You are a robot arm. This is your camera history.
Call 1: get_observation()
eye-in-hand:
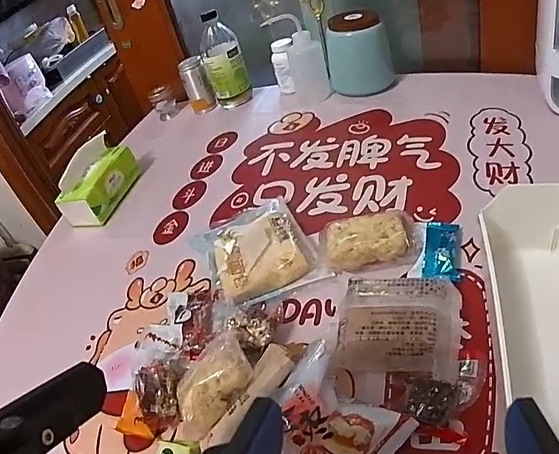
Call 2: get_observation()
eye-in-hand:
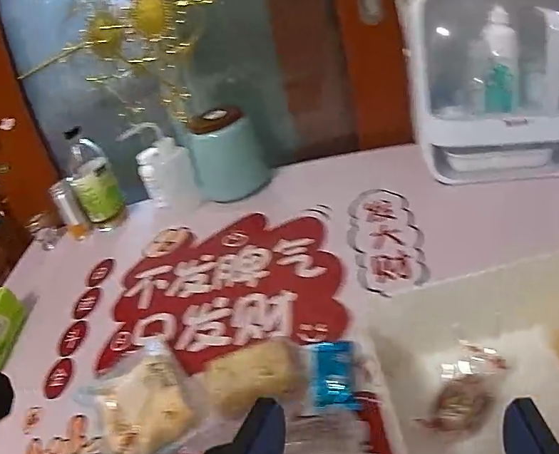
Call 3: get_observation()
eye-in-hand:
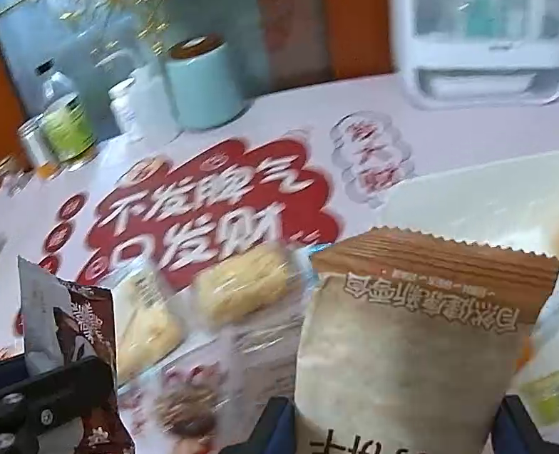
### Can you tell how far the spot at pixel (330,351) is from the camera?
Approximately 10.8 cm.

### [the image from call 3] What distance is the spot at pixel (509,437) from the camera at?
Approximately 8.5 cm.

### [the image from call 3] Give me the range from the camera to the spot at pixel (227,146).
Maybe 60.8 cm.

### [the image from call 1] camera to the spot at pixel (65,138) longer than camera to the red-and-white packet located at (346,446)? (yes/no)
yes

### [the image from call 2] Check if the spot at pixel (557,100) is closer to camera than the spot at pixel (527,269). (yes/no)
no

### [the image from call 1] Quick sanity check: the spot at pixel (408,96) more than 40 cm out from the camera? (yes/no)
yes

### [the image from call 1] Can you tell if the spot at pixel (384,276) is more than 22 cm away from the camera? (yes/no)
yes

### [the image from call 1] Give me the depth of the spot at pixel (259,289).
Depth: 43.9 cm.

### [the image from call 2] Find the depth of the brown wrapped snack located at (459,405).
It's roughly 28.9 cm from the lens.

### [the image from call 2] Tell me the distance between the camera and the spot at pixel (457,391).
30.1 cm or so.

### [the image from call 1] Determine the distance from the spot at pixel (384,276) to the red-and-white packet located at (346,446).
About 18.9 cm.

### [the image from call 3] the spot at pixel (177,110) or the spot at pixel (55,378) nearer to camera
The closer one is the spot at pixel (55,378).

